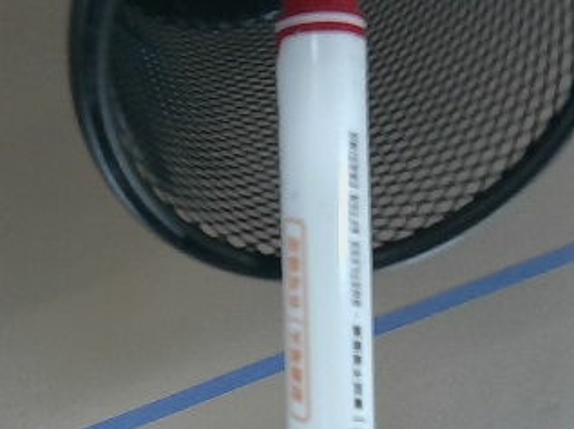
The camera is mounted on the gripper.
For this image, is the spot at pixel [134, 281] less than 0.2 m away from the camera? No
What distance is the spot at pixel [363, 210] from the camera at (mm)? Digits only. 136
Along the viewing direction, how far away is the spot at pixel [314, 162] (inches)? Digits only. 5.2
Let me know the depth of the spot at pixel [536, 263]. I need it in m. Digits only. 0.341
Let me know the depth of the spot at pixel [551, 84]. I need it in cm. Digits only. 16.8
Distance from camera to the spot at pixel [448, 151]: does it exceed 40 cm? No
